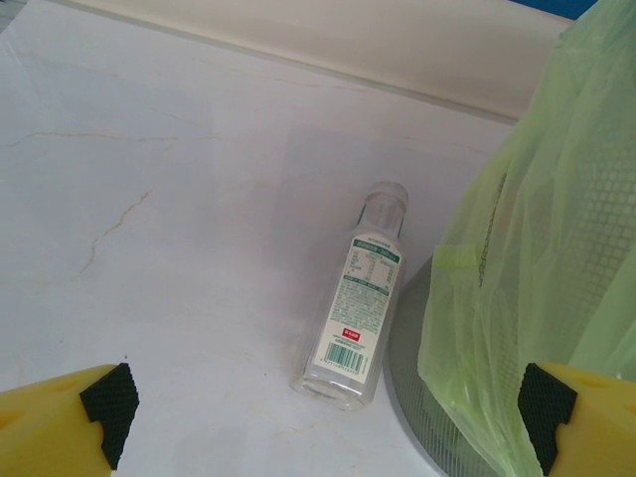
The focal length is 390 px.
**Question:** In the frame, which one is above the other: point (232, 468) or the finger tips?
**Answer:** the finger tips

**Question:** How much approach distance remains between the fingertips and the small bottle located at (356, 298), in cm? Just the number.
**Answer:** 17.3

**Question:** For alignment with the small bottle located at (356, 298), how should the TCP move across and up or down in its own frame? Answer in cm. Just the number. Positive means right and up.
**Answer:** (2.5, -9.4)

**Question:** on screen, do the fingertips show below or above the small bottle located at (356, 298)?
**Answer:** below

